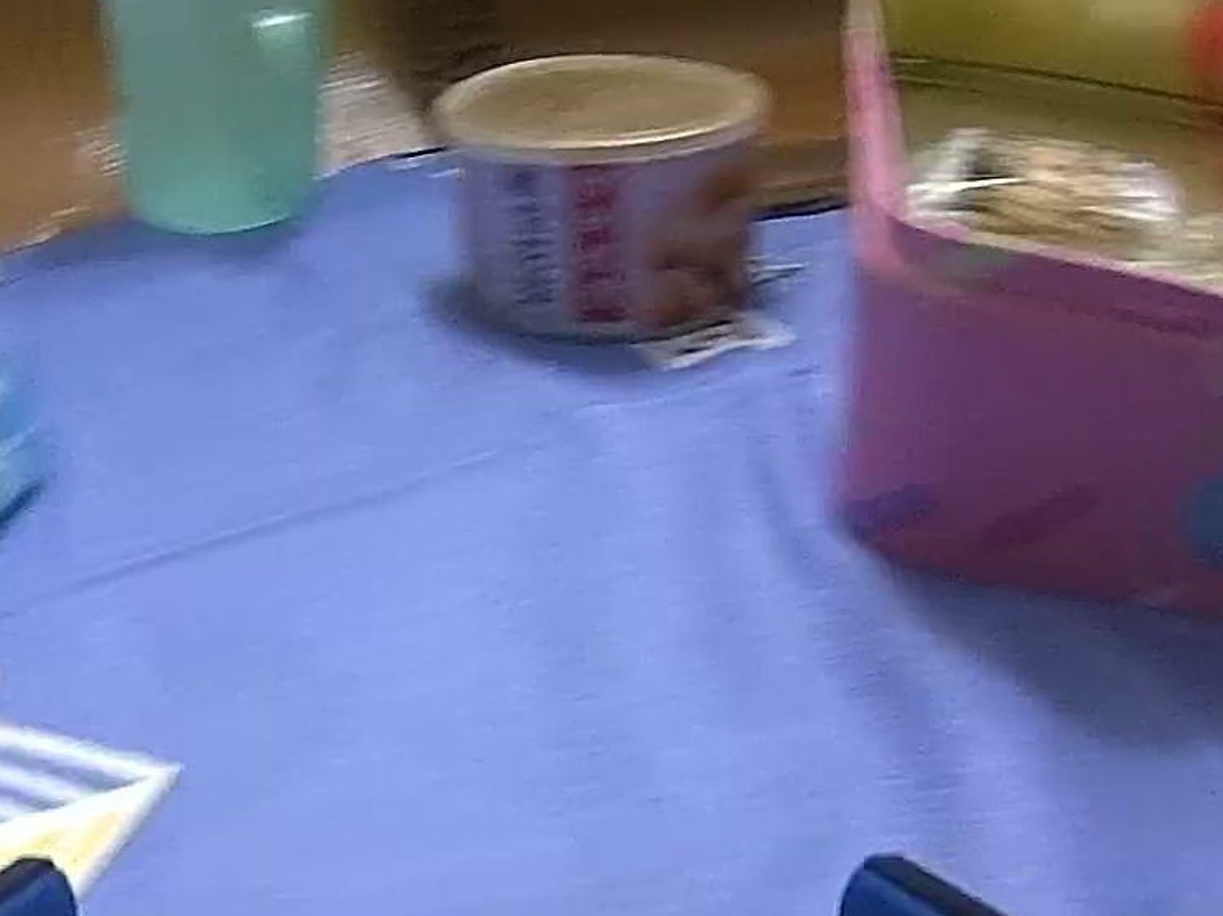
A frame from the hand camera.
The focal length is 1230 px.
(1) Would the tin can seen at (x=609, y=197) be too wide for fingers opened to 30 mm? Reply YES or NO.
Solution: YES
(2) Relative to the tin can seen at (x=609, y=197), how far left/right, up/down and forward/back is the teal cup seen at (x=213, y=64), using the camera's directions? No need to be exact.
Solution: 116 mm left, 72 mm up, 75 mm forward
